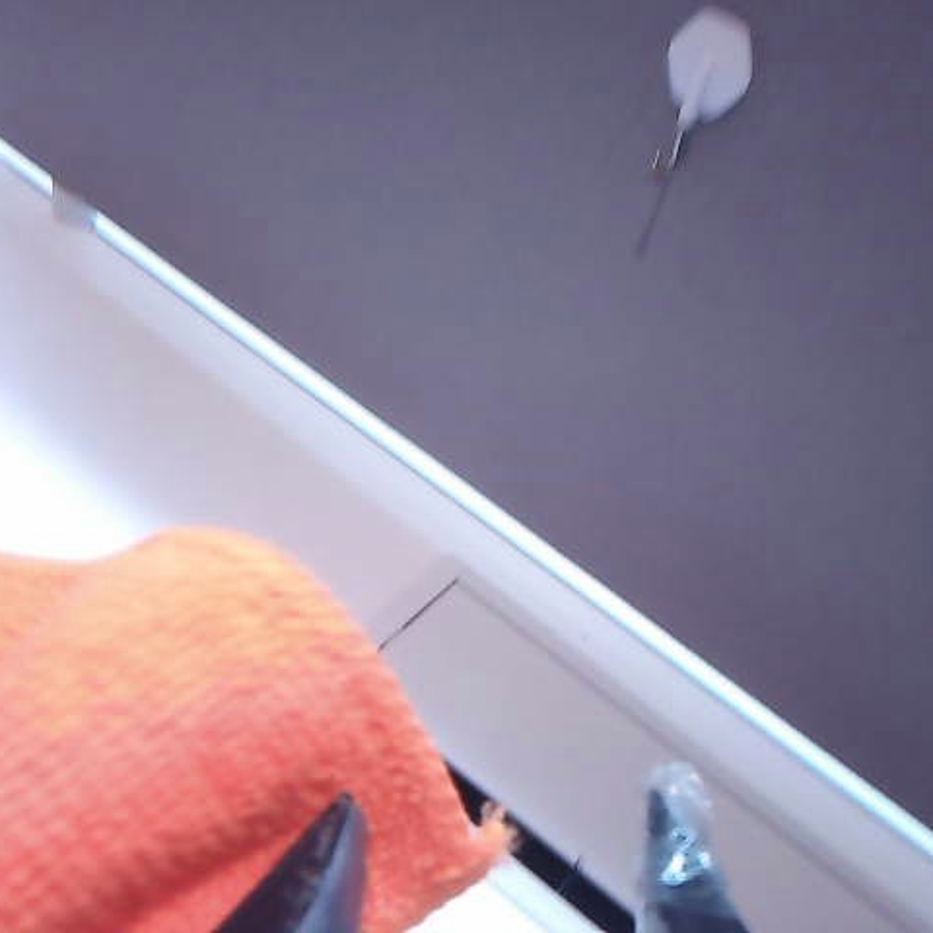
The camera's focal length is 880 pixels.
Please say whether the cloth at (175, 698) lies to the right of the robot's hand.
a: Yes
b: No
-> b
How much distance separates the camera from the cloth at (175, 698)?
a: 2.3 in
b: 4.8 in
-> b
